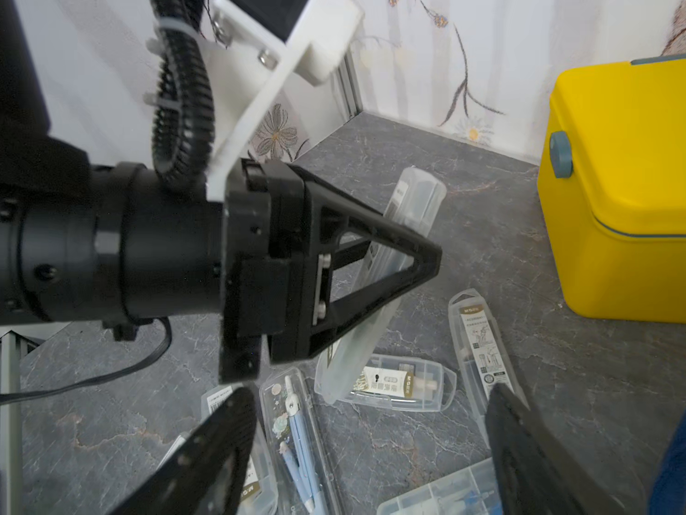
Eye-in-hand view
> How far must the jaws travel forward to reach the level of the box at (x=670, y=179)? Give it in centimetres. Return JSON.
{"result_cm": 16.0}
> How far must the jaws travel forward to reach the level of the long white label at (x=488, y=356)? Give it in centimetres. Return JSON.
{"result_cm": 15.7}
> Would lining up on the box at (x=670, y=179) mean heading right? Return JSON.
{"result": true}
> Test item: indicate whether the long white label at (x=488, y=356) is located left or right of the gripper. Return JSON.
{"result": "right"}
